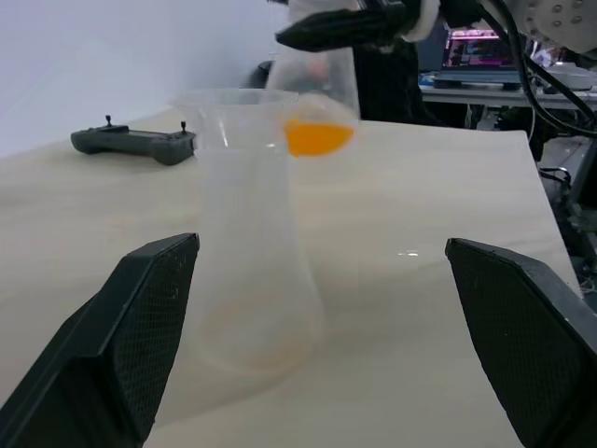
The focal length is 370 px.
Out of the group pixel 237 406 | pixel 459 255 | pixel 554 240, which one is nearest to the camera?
pixel 459 255

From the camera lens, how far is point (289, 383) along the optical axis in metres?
0.202

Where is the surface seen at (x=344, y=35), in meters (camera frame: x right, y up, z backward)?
(0.030, 0.122, -0.233)

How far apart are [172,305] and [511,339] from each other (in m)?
0.071

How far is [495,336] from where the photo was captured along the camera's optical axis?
7.8cm

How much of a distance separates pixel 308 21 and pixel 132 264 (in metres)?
0.211

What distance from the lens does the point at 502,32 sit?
0.262 m

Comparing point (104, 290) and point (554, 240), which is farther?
point (554, 240)

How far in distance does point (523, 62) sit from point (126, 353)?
0.319 meters

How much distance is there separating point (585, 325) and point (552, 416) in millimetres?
17

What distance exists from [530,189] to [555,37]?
0.784 feet

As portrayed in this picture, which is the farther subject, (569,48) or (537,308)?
(569,48)

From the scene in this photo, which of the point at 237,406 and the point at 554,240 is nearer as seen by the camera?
the point at 237,406

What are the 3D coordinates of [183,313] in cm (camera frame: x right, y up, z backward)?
(-2.8, -2.1, -8.9)

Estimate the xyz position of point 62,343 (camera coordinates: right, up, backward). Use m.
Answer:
(-0.037, -0.019, -0.057)

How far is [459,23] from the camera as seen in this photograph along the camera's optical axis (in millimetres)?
266

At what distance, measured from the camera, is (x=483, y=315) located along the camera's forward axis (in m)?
0.084

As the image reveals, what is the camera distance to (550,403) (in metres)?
0.063

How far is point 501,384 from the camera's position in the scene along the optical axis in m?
0.076

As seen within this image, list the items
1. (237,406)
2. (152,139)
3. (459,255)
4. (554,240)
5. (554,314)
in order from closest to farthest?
(554,314), (459,255), (237,406), (554,240), (152,139)

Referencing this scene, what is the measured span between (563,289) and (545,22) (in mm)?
262

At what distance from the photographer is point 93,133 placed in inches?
22.39

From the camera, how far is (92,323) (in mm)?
60
